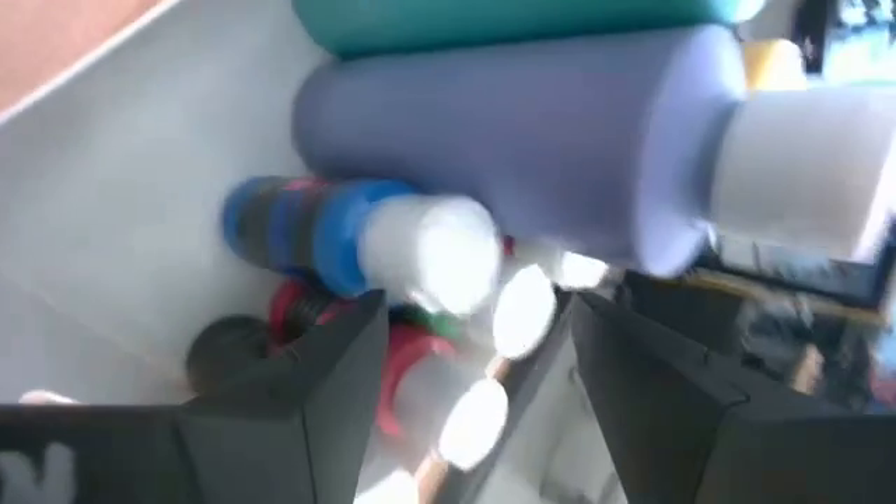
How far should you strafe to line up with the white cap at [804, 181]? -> Maybe 4.7 centimetres to the right.
